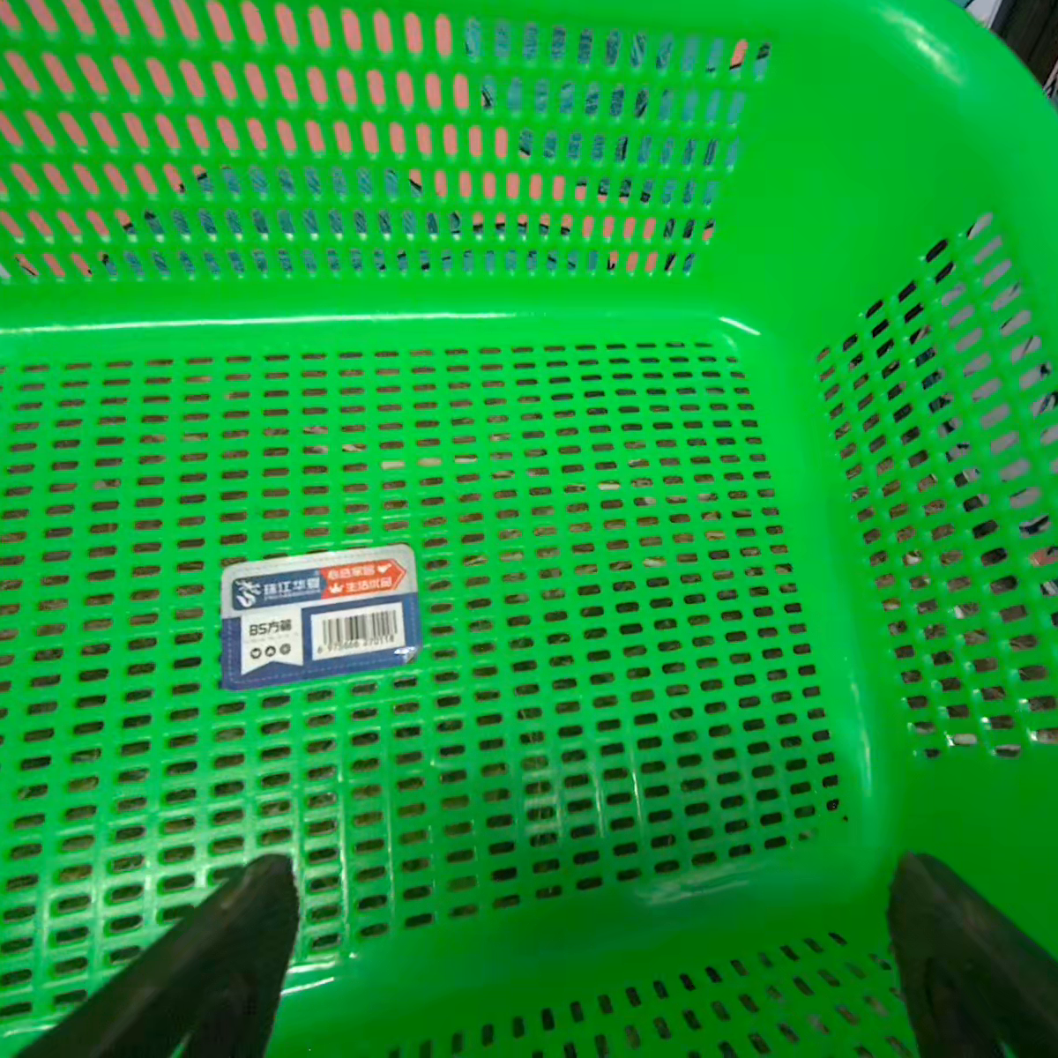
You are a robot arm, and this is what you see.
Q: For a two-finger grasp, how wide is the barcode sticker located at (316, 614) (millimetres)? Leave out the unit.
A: 40
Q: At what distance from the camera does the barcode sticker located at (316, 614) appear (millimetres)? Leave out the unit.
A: 205
